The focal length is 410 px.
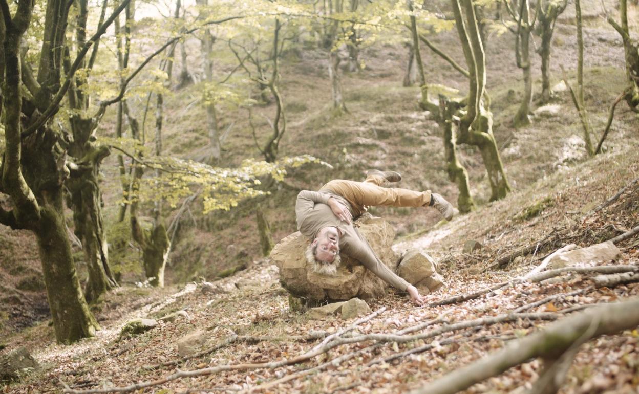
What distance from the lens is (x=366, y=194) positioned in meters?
6.18

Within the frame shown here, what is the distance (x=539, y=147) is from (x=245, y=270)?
1211 centimetres

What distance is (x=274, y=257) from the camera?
5875mm

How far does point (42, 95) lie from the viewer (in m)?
7.19

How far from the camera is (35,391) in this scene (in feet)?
16.0

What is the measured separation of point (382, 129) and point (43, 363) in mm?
16649

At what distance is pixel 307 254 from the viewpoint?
5289mm

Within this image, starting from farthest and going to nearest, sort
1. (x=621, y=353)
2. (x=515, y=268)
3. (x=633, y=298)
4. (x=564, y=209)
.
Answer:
(x=564, y=209) → (x=515, y=268) → (x=633, y=298) → (x=621, y=353)

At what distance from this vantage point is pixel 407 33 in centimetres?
2261

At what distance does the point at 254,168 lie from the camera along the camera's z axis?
1070 centimetres

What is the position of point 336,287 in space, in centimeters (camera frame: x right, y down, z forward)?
(21, 116, 532)

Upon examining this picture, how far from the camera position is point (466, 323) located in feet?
10.8

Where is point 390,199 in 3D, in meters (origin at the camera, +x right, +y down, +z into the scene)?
(1.06, 0.04, 6.19)

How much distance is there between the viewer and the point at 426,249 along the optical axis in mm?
9641

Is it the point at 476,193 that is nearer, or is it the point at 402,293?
the point at 402,293

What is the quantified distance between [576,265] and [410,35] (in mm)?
20339

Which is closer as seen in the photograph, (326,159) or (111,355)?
(111,355)

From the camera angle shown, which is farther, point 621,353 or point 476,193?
point 476,193

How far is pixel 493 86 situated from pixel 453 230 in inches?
652

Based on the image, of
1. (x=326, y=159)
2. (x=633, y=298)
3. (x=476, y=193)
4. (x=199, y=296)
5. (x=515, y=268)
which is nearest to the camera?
(x=633, y=298)

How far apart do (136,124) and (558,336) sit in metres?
15.0

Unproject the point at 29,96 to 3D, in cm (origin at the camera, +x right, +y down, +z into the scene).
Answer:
(-503, -175, 718)

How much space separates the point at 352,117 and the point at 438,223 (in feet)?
33.2
